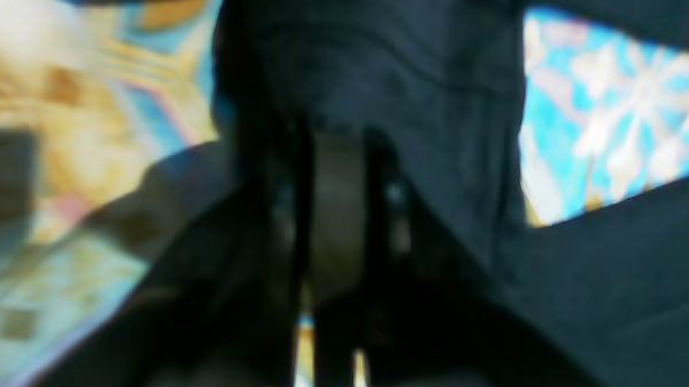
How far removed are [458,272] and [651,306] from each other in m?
0.145

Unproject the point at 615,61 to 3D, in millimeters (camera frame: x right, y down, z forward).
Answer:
(76, -37, 176)

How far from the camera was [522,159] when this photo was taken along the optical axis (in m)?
0.174

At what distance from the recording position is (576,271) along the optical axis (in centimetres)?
18.6

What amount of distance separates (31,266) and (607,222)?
15.6cm

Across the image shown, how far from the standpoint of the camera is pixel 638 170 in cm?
18.9

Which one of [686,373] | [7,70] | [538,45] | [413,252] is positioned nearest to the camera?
[413,252]

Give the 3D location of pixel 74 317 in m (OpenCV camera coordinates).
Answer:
(-0.060, 0.028, 0.135)

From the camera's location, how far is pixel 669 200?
0.627 feet

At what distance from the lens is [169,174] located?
139mm

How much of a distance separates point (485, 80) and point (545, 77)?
0.025 m

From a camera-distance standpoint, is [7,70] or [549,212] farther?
[549,212]

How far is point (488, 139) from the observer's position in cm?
15.5

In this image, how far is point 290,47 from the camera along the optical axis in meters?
0.123

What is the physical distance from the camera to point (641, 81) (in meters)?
0.182

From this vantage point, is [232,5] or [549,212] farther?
[549,212]

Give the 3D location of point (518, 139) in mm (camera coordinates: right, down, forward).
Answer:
(44, -14, 159)

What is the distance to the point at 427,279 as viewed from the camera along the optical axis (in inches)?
3.21

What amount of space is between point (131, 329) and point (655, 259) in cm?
17.3

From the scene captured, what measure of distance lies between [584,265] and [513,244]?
2.5 cm

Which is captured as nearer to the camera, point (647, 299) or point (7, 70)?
point (7, 70)

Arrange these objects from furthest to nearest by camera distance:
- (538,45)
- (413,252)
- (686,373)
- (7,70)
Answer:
(686,373)
(538,45)
(7,70)
(413,252)

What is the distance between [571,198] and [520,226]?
0.062 ft
